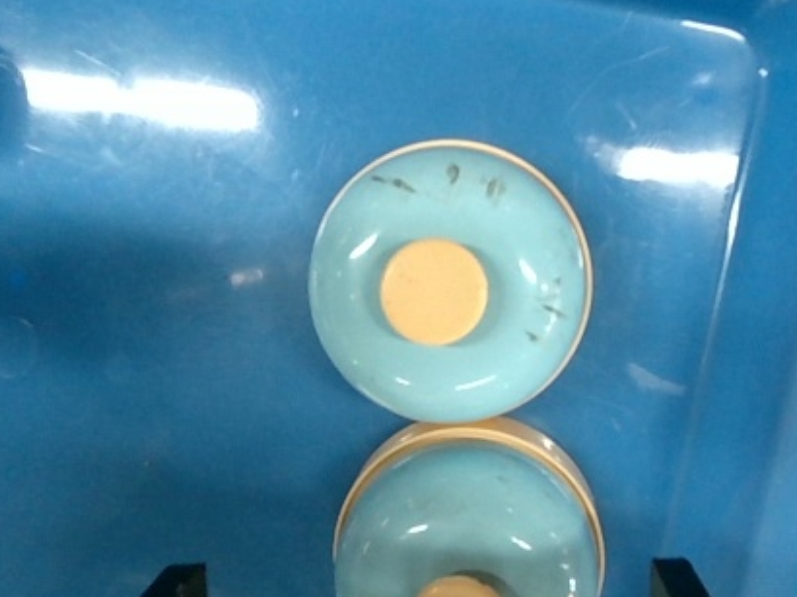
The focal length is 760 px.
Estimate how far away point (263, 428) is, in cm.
18.9
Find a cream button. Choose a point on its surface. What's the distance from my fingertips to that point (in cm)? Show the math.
Where the fingertips would meet: pixel (429, 574), depth ≈ 16.4 cm
Cream button: pixel (432, 286), depth ≈ 14.0 cm
Forward = object depth - fingertip depth = 14.0 - 16.4 = -2.4 cm
Right of the fingertips ≈ 0.2 cm
Down from the fingertips ≈ -6.2 cm
Distance = sqrt(forward^2 + right^2 + down^2) = sqrt((-2.4)^2 + 0.2^2 + (-6.2)^2) = 6.7 cm
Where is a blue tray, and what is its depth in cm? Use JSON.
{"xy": [191, 24], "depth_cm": 17.9}
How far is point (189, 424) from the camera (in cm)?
19.0
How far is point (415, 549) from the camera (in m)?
0.153
